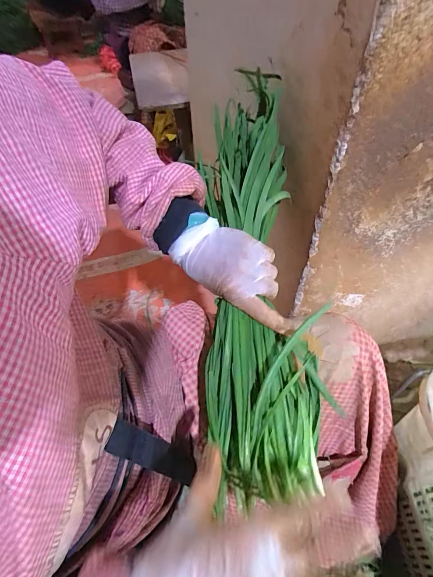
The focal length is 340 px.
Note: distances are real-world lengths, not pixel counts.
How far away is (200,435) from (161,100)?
94.4 centimetres

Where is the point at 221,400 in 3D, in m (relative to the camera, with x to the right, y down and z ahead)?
(0.005, 0.118, 0.357)

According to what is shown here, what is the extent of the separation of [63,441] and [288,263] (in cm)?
37.3

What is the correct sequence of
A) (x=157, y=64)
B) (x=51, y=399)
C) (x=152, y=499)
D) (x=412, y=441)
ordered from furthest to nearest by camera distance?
(x=157, y=64) → (x=412, y=441) → (x=152, y=499) → (x=51, y=399)

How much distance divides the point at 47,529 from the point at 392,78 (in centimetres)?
42.2

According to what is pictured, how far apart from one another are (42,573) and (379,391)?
1.301 feet

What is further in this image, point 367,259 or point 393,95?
point 367,259

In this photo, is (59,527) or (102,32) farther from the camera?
(102,32)

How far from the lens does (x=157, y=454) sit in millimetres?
367

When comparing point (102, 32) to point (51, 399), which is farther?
point (102, 32)

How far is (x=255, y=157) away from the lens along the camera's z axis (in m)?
0.38

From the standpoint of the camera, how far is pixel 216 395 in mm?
361

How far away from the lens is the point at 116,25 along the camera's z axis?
4.132 ft

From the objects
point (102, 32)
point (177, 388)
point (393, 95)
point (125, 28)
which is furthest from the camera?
point (102, 32)

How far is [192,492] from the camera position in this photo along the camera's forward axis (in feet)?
0.84

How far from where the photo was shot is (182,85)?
1020 mm

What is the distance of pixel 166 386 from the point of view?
434 millimetres

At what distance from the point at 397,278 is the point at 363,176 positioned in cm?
27.8

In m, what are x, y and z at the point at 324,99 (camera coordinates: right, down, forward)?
(0.105, -0.183, 0.328)

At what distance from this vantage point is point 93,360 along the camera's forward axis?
0.32m

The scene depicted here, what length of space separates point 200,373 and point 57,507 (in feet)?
0.77

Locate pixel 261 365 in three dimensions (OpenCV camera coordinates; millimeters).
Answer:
(46, 79, 345)

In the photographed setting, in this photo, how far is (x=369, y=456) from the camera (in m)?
0.48
